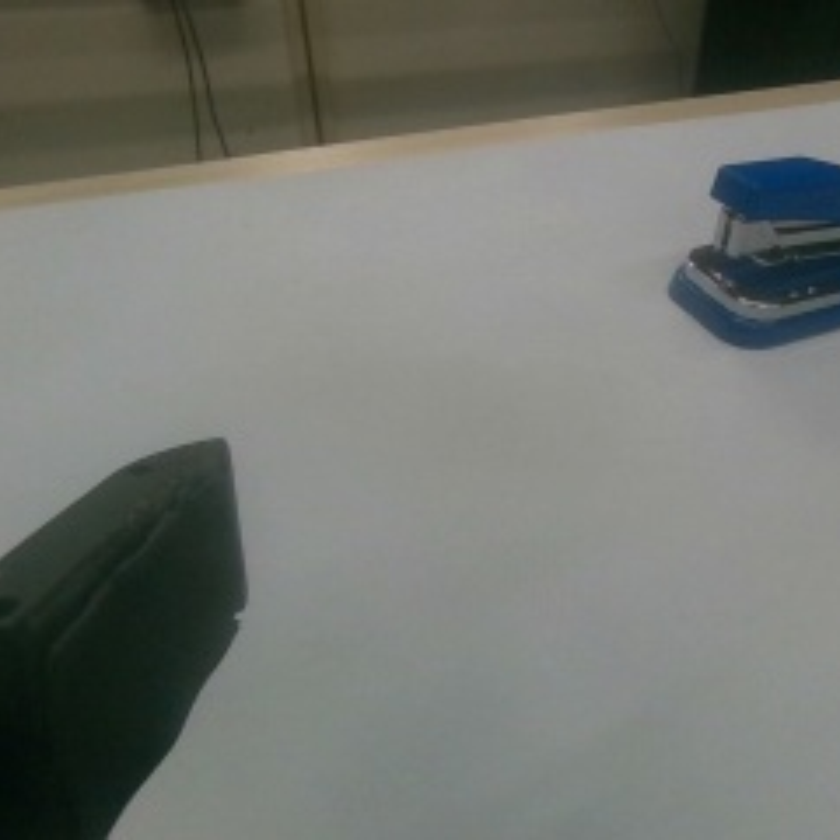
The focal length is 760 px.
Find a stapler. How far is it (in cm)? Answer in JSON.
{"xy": [838, 250], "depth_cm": 29.8}
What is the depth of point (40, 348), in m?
0.278
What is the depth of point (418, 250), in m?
0.344
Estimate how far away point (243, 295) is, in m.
0.311
